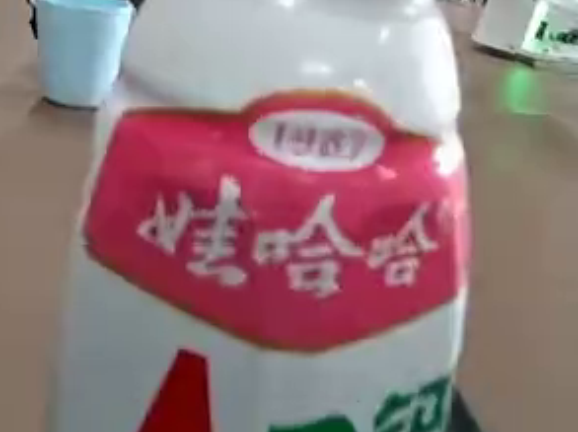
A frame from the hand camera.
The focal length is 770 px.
Guess how far pixel (216,24) is from the lens. Use centimetres. Just the number.
=> 8.8
Is the distance from the camera to pixel (470,60) smaller than the distance from the camera to pixel (259,131)? True or false?
=> False
How far back from the lens is pixel (486,245), in centimetres? Just the number.
=> 47.9
